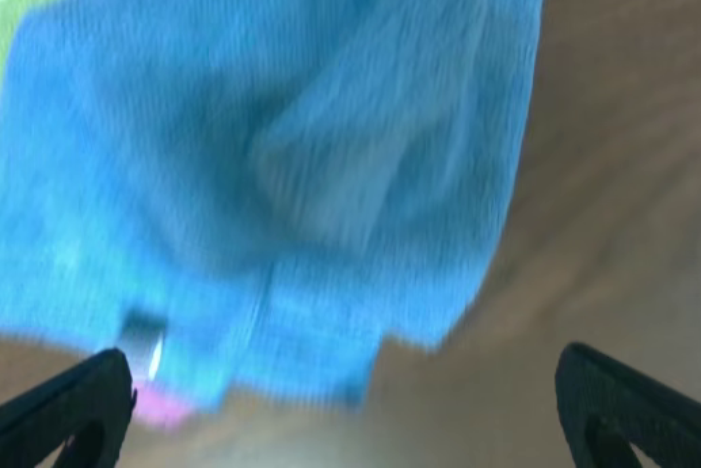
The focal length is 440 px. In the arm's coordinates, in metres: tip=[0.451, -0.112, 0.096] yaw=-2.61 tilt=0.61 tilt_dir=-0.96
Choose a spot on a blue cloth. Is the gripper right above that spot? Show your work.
Blue cloth: at (259, 128)
Going straight down, the gripper lands at: (348, 343)
Error right in the image ≈ -0.030 m
Error up in the image ≈ 0.079 m
Image right, in the arm's axes = (cos(yaw), sin(yaw)) = (cos(-2.61), sin(-2.61)) = (-0.862, -0.507)
Image up, in the arm's axes = (-sin(yaw), cos(yaw)) = (0.507, -0.862)
Move = error right * image right + error up * image up = -0.030 * (-0.862, -0.507) + 0.079 * (0.507, -0.862) = (0.066, -0.053) m
Target = tip + move = (0.451, -0.112) + (0.066, -0.053) = (0.517, -0.165) m
Length of the move = sqrt(0.066^2 + (-0.053)^2) = 0.085 m
Lined up (within 0.02 m)? 0.085 >= 0.02, so no
